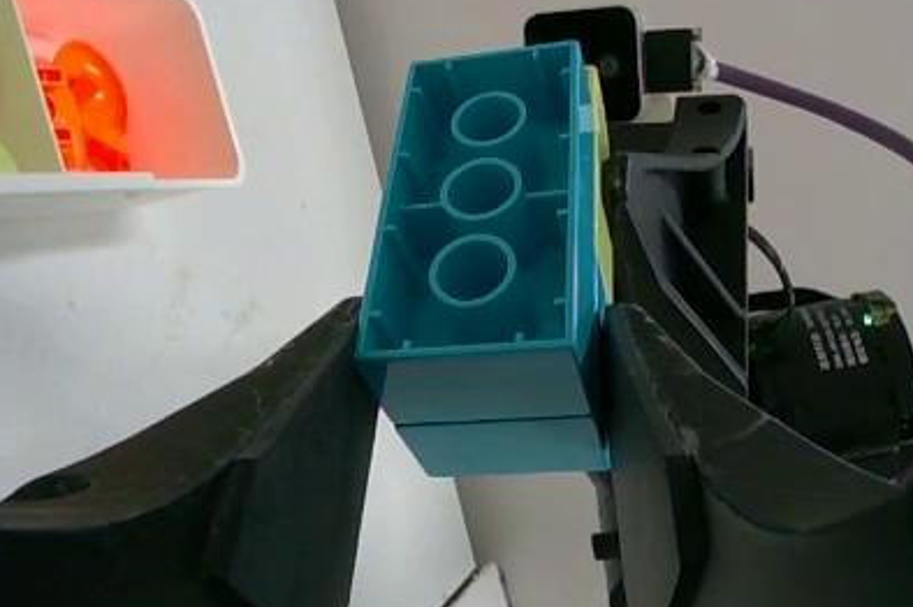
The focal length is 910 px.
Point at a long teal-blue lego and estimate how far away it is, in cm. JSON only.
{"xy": [485, 295], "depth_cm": 14.5}
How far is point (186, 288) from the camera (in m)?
0.468
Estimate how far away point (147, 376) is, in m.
0.415
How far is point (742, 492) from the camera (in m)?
0.073
